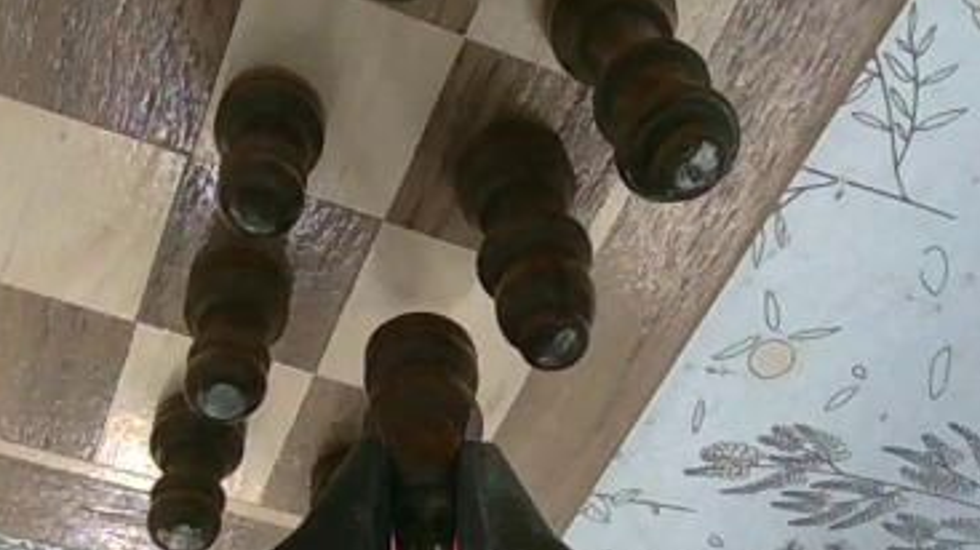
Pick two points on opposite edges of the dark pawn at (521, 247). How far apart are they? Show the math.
Physical size ≈ 1.4 cm
Endpoints: (480, 259), (583, 231)
Size in pixels = √((583 − 480)² + (259 − 231)²) = 107 px
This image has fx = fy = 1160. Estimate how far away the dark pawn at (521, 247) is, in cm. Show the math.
Distance from the camera = focal length × physical size ÷ size in pixels = 1160 × 1.4 ÷ 107 = 15.2 cm
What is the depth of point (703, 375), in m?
0.225
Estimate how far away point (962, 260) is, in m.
0.212
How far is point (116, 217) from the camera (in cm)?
17.1
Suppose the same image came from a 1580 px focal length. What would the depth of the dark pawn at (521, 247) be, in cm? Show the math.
Distance from the camera = focal length × physical size ÷ size in pixels = 1580 × 1.4 ÷ 107 = 20.7 cm
